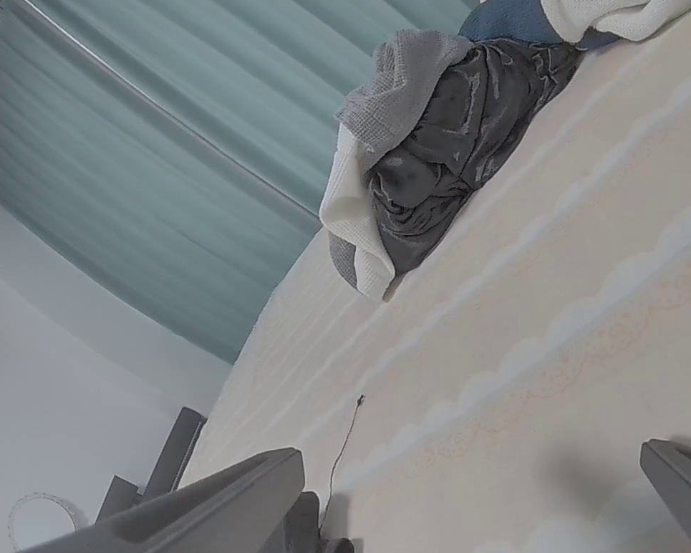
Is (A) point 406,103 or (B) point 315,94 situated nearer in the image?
(A) point 406,103

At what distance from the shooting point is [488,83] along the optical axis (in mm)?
279

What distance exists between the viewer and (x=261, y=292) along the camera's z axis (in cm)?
238.2

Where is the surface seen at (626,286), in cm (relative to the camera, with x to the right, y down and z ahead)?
(10.1, 0.4, 11.0)

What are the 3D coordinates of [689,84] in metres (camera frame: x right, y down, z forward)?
(0.164, -0.100, 0.118)

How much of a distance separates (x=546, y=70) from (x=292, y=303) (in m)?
0.789

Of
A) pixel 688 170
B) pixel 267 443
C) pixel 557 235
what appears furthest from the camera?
pixel 267 443

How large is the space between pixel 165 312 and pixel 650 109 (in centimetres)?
298.3

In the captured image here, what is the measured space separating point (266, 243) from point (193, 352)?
126.1 cm

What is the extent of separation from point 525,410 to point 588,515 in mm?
49

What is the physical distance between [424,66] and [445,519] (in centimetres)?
32.1

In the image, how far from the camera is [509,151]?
0.918 feet

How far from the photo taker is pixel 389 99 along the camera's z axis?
0.937 ft

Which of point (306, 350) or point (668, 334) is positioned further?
point (306, 350)

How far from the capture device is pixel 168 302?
2.634 metres

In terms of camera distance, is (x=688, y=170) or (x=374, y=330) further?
(x=374, y=330)

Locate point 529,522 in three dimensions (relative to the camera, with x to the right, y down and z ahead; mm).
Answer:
(55, 82, 98)

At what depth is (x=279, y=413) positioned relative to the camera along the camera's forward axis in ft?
1.556

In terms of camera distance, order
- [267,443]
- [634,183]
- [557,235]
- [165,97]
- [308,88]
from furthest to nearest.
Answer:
[165,97] > [308,88] > [267,443] > [557,235] > [634,183]

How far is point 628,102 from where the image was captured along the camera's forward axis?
0.161 m

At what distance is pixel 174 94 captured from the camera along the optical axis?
5.567 feet

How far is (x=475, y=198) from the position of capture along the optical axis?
292 mm

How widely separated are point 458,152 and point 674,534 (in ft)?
0.958
